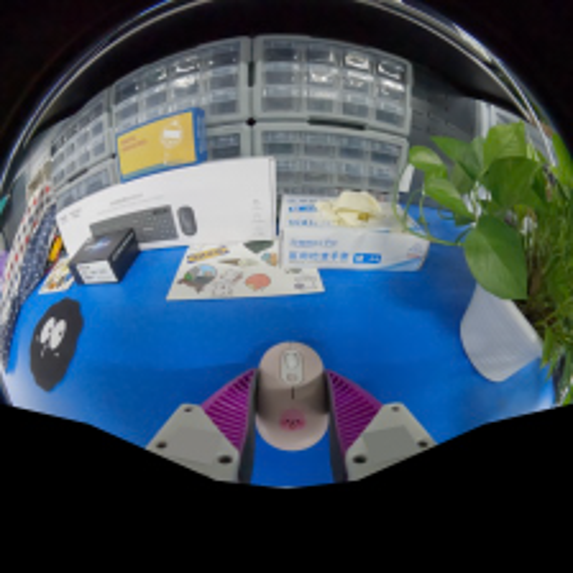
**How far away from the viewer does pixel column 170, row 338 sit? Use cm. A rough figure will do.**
Around 23 cm.

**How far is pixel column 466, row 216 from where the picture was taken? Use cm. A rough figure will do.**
About 13 cm from the camera.

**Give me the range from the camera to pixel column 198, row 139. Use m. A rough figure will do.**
Somewhere near 0.26 m.

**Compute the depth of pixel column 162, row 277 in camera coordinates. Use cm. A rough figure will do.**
Roughly 31 cm from the viewpoint.

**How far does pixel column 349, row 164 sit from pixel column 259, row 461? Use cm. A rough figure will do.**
Roughly 44 cm.

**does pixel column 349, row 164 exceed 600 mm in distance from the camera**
No

